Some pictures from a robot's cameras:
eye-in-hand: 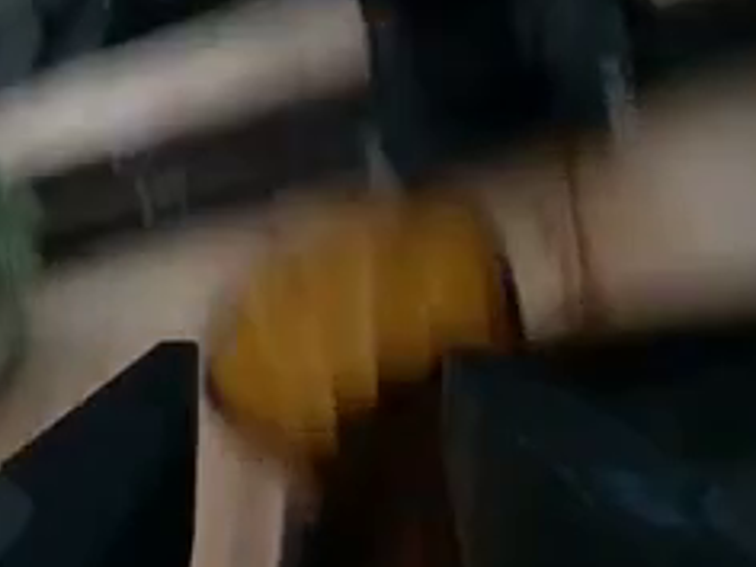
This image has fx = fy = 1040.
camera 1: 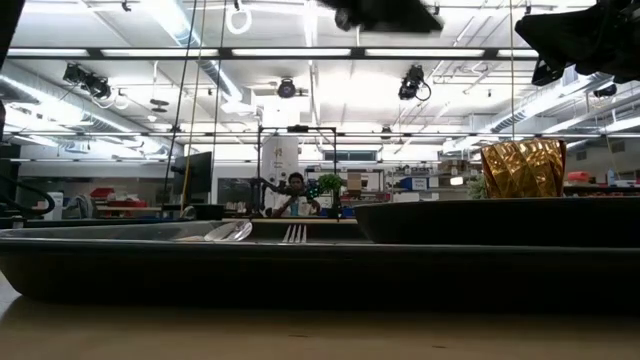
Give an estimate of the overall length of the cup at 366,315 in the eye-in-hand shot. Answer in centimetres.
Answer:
9.1 centimeters
